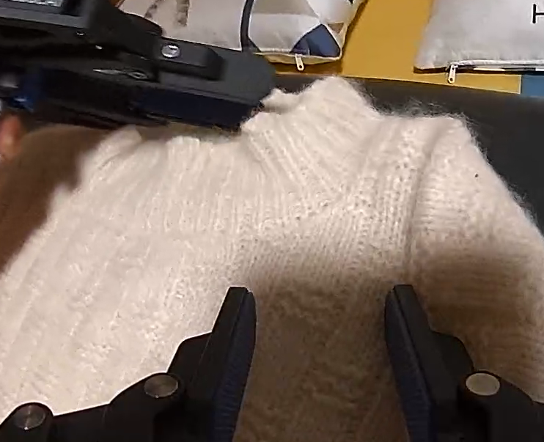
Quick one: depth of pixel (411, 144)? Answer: approximately 148 mm
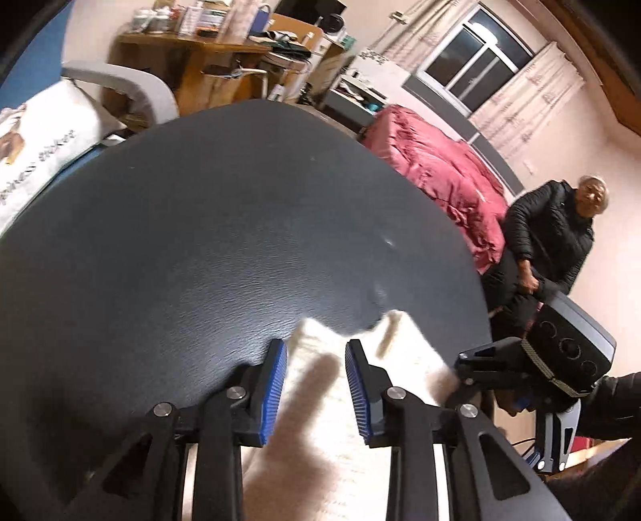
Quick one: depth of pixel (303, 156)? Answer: approximately 298 mm
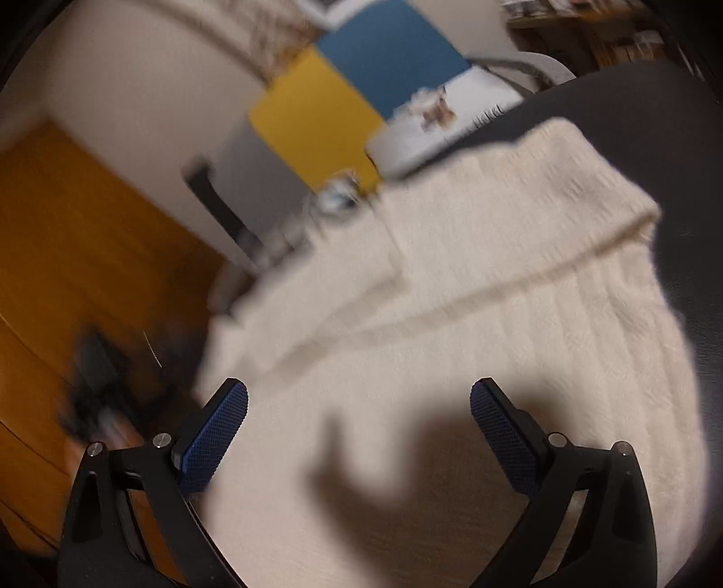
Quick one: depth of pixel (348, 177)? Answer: approximately 913 mm
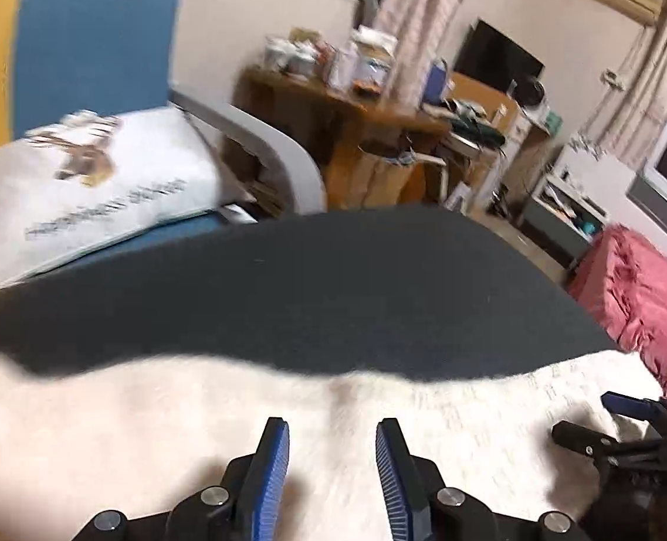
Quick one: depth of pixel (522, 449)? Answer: approximately 189 mm
